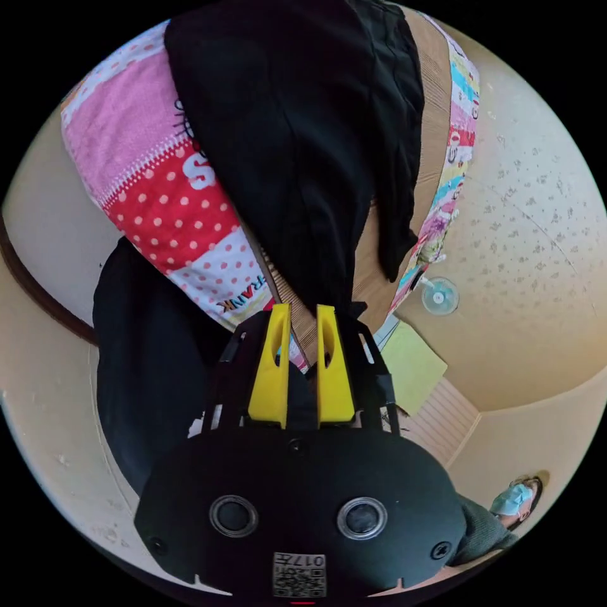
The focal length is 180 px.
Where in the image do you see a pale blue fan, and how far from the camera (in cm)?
[440,296], 130.4 cm

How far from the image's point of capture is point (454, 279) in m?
1.292

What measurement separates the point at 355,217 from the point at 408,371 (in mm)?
2312

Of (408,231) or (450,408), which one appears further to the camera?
(450,408)

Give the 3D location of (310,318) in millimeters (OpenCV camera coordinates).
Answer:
(13, 21, 476)

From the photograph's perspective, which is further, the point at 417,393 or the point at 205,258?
the point at 417,393

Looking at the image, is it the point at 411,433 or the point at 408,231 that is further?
the point at 411,433

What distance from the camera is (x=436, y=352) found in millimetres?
1996

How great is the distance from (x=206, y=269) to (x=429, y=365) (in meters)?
2.630

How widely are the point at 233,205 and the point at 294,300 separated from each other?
23.5 cm

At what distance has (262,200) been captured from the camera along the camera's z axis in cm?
18.5

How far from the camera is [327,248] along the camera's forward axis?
326mm

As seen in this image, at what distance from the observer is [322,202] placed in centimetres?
24.8

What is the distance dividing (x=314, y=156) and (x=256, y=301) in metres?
0.231

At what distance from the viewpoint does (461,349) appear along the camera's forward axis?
1.614m

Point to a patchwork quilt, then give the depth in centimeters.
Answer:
(171,190), 11.6 centimeters

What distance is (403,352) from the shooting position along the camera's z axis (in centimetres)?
208.9

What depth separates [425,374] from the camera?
1974 mm

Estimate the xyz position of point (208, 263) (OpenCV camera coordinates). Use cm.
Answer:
(-11.6, -5.5, 19.2)

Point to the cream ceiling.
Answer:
(538, 208)
